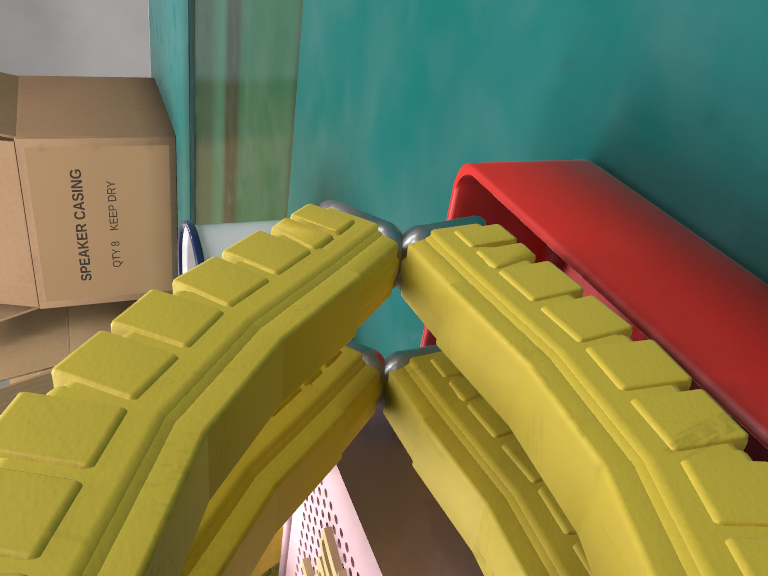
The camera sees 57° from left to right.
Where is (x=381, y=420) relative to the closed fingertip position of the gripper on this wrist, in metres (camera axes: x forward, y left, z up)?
(0.015, 0.002, -0.025)

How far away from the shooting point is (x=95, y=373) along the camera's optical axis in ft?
0.29

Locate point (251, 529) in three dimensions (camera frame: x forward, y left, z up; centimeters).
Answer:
(11.0, 2.0, -3.7)

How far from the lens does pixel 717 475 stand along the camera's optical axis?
85mm

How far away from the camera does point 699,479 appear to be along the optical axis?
8.4 centimetres

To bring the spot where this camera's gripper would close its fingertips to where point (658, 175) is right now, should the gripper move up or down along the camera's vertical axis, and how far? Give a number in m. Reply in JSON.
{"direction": "up", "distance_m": 0.032}

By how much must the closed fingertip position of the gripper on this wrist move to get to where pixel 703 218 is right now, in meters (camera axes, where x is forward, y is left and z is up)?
(0.016, -0.071, 0.021)

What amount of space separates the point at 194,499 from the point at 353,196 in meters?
0.29

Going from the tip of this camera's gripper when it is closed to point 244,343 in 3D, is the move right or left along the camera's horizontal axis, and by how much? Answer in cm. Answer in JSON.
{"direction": "left", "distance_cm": 2.0}

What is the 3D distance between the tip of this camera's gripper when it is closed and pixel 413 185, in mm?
162

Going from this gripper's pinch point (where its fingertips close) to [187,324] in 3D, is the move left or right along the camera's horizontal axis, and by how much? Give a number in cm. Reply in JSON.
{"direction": "left", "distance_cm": 2.8}

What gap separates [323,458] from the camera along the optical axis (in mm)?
131

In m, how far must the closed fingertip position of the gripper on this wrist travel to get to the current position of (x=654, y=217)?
0.07

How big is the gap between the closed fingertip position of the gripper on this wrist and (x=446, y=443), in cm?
3.1

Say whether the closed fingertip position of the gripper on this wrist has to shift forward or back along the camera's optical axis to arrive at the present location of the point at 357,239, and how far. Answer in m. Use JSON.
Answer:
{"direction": "back", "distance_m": 0.022}

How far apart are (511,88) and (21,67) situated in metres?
2.20

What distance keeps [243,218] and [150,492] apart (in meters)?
0.57

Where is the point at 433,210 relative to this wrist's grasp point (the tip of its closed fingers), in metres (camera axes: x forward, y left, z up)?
(0.140, -0.019, 0.036)

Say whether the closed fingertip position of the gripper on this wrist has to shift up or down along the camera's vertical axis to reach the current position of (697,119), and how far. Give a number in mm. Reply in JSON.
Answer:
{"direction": "up", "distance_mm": 43}

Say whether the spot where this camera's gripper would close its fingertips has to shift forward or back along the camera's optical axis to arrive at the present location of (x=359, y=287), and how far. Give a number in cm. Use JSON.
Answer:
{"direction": "back", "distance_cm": 2.9}
